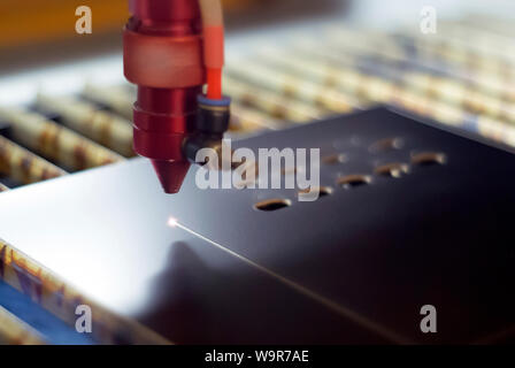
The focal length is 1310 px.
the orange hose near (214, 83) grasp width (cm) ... 0.6
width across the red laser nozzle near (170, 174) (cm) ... 1.6
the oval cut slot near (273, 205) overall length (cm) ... 2.0
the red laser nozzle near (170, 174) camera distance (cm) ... 63.3
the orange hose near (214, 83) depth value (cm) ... 61.0
